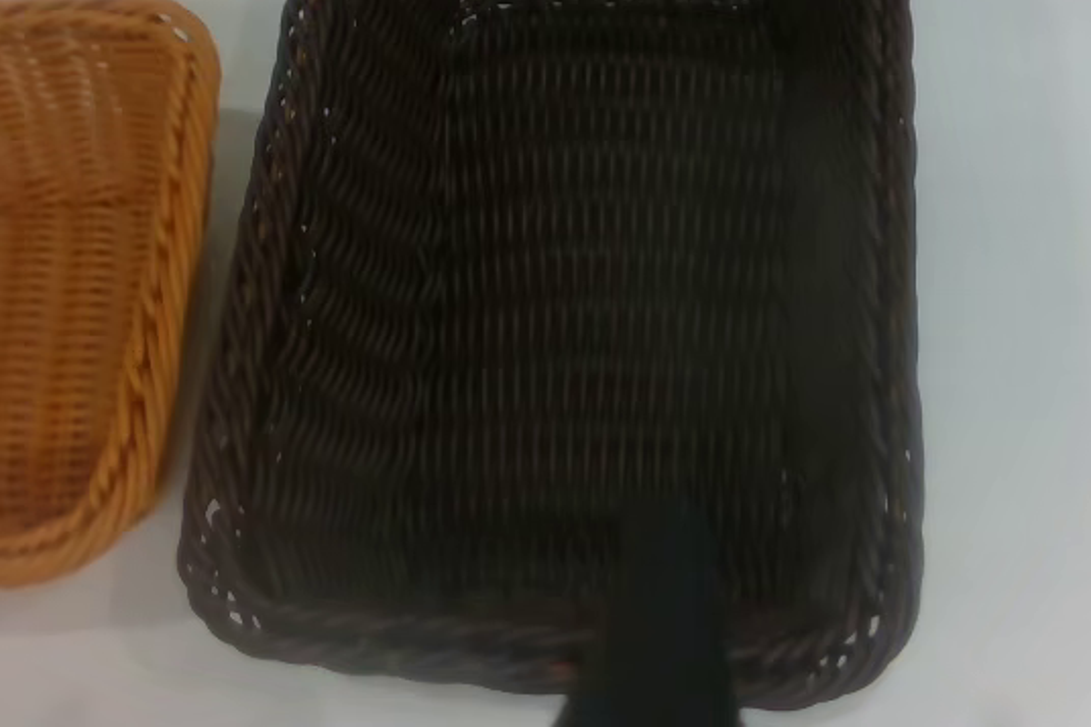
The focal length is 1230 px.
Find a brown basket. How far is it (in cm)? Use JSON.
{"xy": [575, 259], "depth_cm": 45.2}
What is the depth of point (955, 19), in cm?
50.5
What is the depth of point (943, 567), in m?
0.413
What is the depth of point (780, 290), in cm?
43.8
